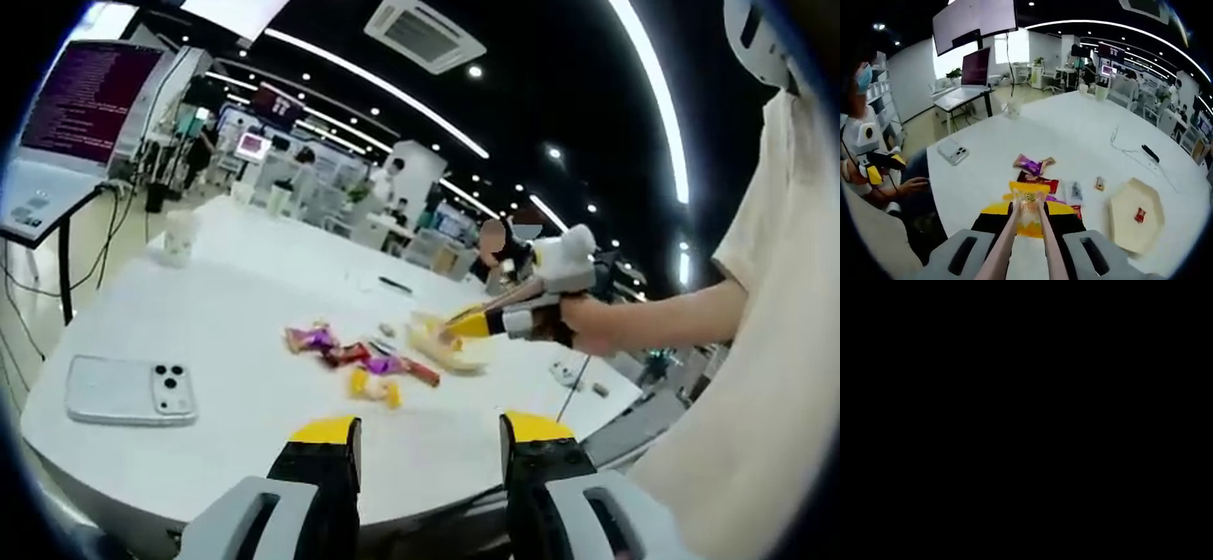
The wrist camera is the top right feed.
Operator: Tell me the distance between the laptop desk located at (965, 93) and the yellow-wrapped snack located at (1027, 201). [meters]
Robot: 0.676
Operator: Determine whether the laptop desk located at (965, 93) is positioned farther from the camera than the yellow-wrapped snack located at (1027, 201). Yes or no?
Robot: yes
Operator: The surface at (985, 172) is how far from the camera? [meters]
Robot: 0.316
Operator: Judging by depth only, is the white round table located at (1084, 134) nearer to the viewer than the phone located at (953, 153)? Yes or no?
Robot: no
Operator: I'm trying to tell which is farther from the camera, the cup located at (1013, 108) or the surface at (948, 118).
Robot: surface at (948, 118)
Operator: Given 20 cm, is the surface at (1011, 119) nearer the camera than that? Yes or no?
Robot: no
